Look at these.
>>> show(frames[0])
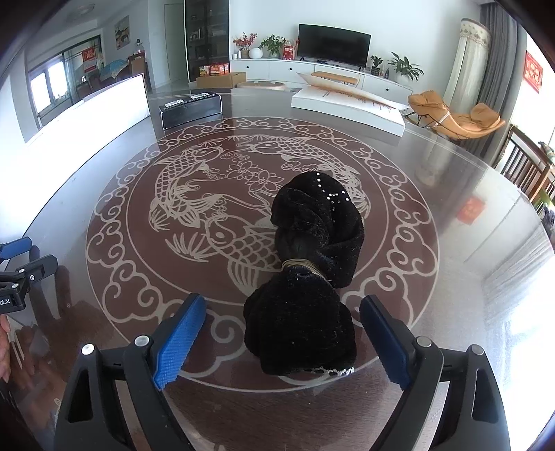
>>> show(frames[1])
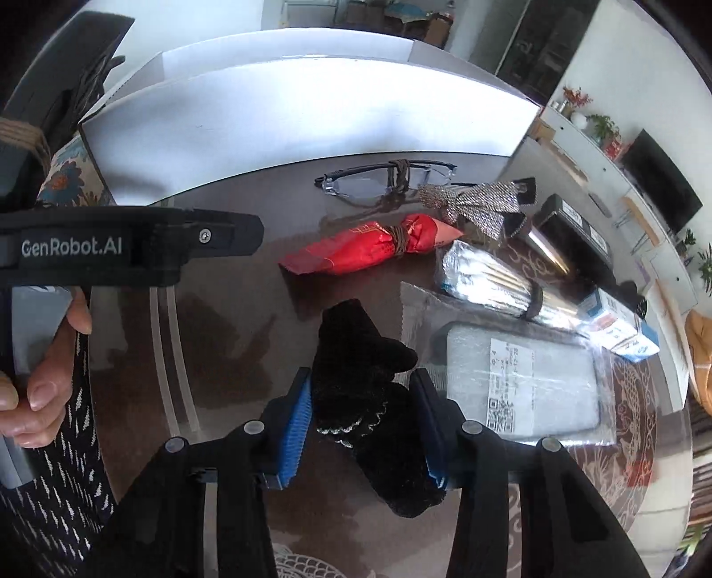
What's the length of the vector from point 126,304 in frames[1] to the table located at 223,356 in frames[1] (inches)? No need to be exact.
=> 3
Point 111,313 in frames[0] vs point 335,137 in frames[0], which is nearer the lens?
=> point 111,313 in frames[0]
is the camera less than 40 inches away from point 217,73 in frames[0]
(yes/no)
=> no
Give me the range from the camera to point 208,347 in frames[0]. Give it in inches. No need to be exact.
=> 4
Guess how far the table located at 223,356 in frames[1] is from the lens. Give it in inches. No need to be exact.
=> 5
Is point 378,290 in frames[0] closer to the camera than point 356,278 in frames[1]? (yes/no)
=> yes
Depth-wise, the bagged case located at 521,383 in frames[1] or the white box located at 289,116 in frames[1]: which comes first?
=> bagged case
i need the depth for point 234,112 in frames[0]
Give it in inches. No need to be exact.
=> 12
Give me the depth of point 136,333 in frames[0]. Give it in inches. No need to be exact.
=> 4
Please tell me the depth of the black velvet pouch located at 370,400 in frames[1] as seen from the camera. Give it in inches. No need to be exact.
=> 4
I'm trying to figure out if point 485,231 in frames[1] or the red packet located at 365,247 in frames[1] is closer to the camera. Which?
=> red packet located at 365,247 in frames[1]
